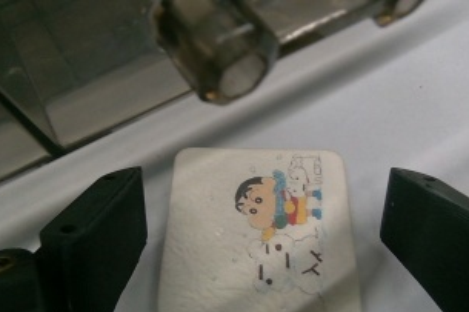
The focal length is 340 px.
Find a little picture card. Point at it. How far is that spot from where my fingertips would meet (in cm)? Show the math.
Where the fingertips would meet: at (271, 206), depth ≈ 11.4 cm
Little picture card: at (260, 262), depth ≈ 10.1 cm
Forward = object depth - fingertip depth = 10.1 - 11.4 = -1.3 cm
Right of the fingertips ≈ -0.4 cm
Down from the fingertips ≈ 1.6 cm
Distance = √(forward² + right² + down²) = √((-1.3)² + (-0.4)² + 1.6²) = 2.1 cm
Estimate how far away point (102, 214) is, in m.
0.067
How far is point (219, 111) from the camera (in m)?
0.129
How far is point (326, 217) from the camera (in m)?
0.107
